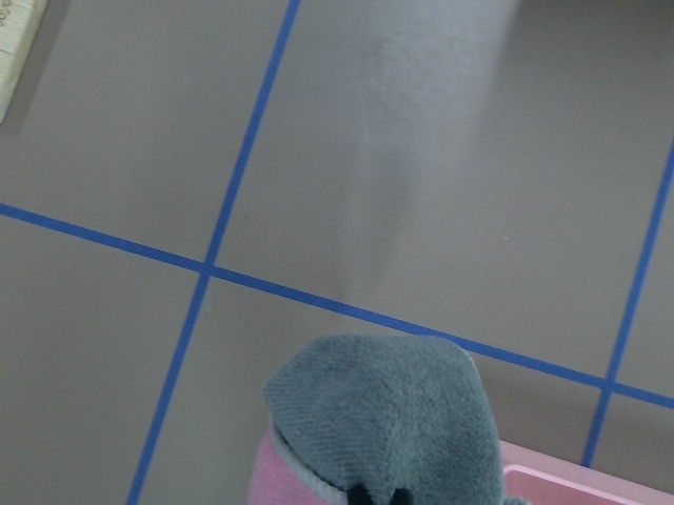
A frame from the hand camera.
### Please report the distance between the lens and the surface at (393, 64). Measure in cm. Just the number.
47.2

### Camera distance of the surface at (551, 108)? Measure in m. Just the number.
0.474

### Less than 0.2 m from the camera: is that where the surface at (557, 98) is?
no

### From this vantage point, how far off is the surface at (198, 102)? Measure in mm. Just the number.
462

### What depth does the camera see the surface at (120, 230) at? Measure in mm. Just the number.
459

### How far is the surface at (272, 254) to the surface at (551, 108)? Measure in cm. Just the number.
30.6

